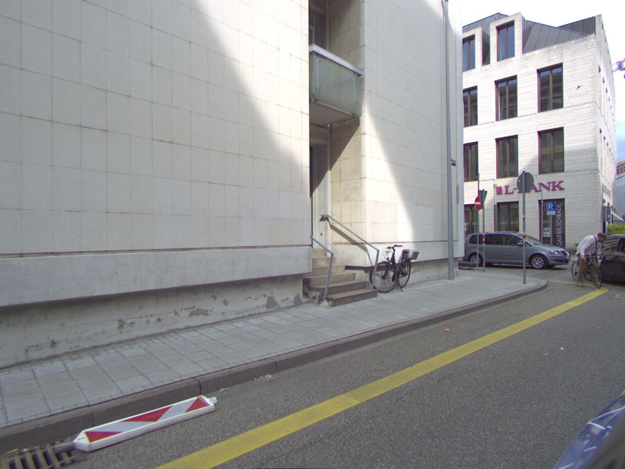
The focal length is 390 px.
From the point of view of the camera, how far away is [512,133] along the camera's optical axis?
83.4ft

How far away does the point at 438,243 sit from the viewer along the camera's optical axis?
11912 mm

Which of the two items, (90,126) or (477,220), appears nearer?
(90,126)

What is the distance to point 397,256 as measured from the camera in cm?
1012

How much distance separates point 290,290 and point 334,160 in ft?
12.5

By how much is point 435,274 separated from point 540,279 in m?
3.16

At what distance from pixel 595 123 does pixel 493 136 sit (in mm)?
5248

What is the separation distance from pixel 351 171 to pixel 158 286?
5.62 m

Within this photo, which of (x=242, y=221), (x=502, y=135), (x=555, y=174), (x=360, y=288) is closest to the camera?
(x=242, y=221)

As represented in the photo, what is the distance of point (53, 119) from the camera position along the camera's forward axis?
436cm

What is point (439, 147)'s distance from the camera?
39.7ft

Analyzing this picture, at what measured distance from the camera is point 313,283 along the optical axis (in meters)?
7.99

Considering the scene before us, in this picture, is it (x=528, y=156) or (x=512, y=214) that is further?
(x=512, y=214)

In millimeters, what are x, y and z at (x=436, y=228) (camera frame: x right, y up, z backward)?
(3707, 169, -11902)

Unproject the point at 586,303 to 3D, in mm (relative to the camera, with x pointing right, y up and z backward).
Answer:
(5733, -1399, -8519)

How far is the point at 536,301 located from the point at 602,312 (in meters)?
1.41

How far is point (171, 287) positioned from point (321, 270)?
3.82 meters

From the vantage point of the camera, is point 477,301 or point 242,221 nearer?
point 242,221

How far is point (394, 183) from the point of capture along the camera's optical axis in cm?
1010

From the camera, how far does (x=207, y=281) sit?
5.90 meters

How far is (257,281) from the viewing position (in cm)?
683

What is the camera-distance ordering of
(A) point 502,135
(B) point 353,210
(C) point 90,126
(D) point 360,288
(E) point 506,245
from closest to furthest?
(C) point 90,126
(D) point 360,288
(B) point 353,210
(E) point 506,245
(A) point 502,135

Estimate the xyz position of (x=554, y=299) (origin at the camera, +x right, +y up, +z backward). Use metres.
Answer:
(5.46, -1.42, -9.16)
